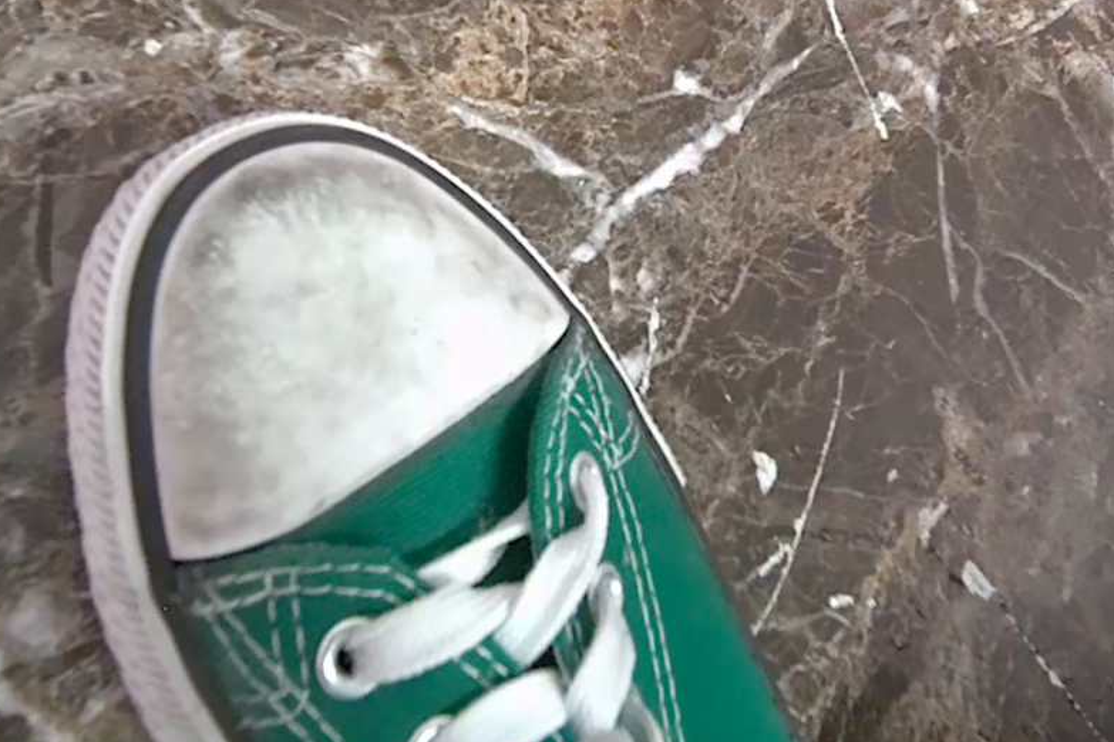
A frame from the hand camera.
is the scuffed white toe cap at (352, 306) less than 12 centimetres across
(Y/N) Y
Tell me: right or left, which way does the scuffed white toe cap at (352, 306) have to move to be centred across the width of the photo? Right
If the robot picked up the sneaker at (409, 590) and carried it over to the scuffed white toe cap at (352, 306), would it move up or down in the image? Up
